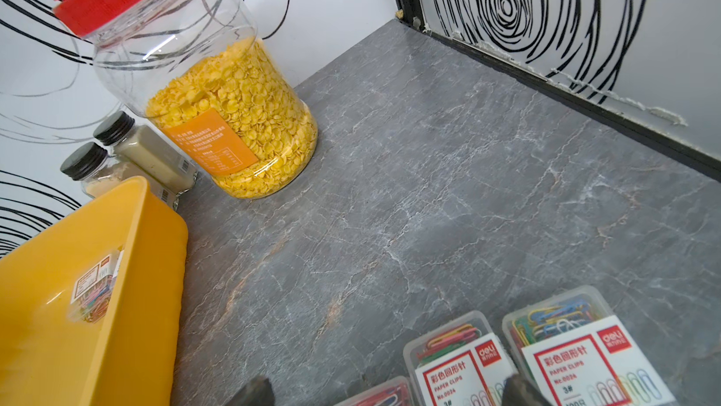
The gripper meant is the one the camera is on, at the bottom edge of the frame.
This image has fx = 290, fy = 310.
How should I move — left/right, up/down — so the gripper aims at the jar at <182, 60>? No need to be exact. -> 17cm left; 9cm up
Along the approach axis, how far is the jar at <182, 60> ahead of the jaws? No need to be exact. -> 20cm
